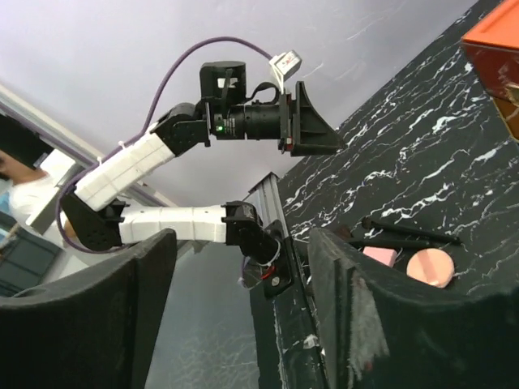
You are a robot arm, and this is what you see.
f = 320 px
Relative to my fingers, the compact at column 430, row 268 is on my right.
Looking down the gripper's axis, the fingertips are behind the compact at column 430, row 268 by 10.3 cm.
